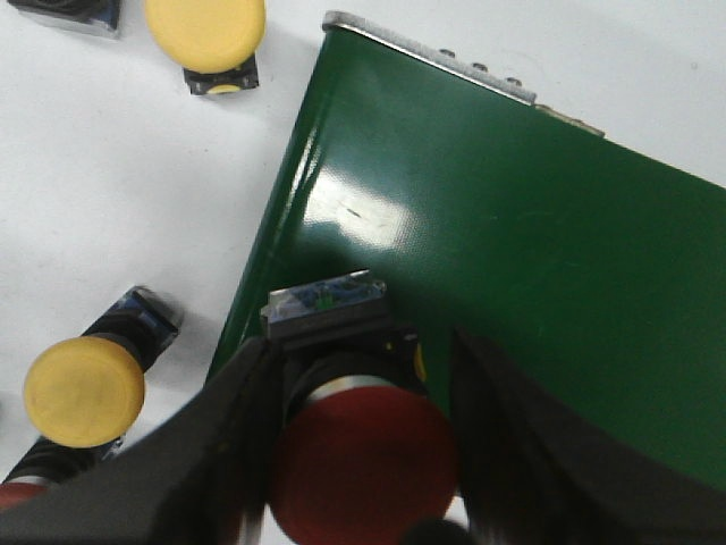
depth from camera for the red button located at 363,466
10.7 cm
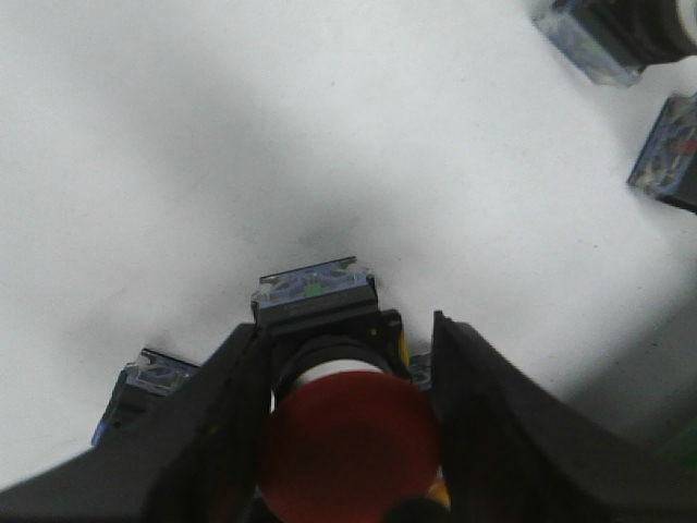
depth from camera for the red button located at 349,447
10.7 cm
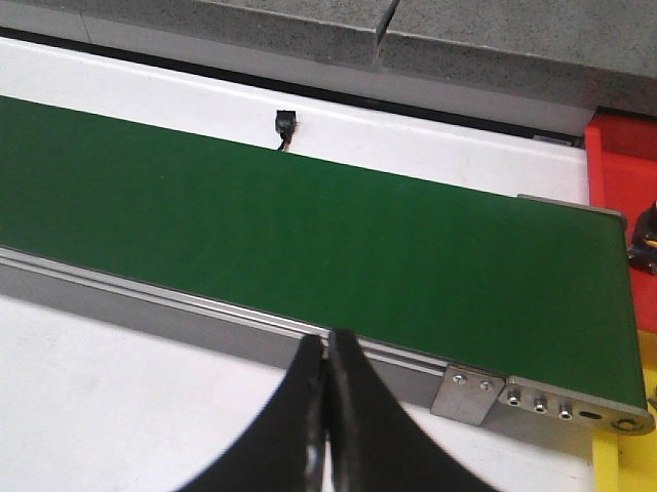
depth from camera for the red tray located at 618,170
50.4 cm
